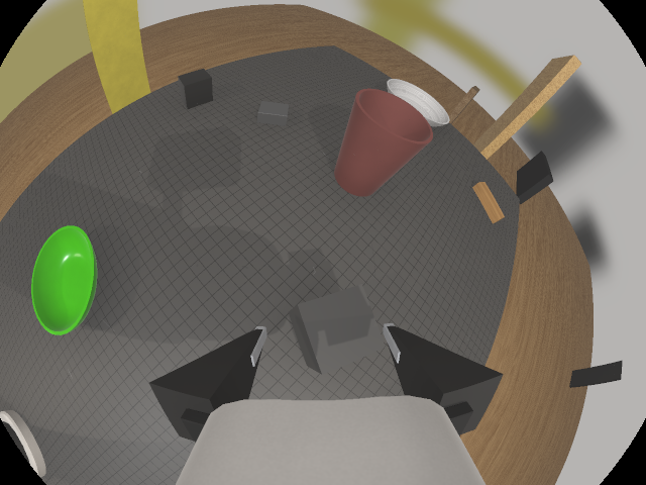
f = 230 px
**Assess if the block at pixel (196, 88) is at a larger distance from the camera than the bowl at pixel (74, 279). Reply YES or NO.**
YES

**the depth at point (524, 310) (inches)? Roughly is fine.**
Approximately 48 in.

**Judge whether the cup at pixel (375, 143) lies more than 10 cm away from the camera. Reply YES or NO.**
YES

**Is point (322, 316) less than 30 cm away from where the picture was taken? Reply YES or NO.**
YES

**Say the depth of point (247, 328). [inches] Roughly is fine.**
The depth is 7 in.

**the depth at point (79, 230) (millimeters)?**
Maybe 121 mm.

